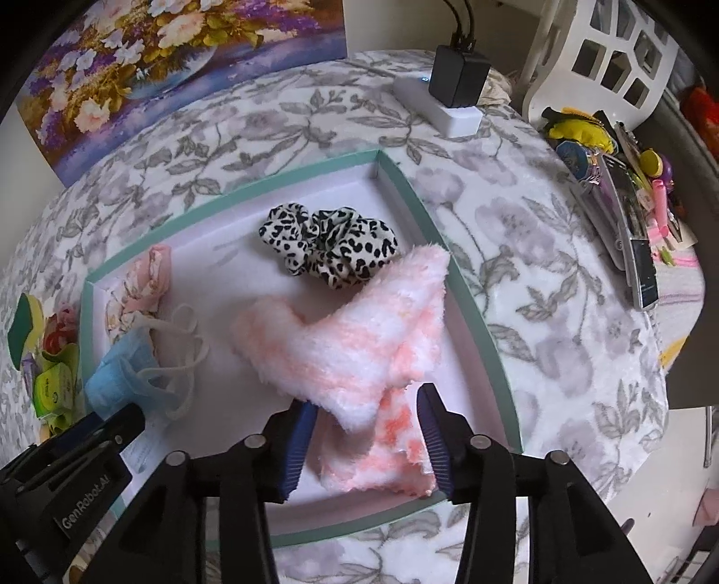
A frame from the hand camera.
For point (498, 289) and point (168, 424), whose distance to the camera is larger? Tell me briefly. Point (498, 289).
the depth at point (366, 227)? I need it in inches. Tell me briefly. Close to 5.9 in.
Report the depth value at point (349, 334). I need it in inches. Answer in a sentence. I'd estimate 3.8 in.
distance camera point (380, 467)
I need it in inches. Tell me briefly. Approximately 5.7 in.
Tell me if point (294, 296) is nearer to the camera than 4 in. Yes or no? No.
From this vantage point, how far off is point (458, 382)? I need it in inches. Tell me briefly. 6.5 in, roughly.
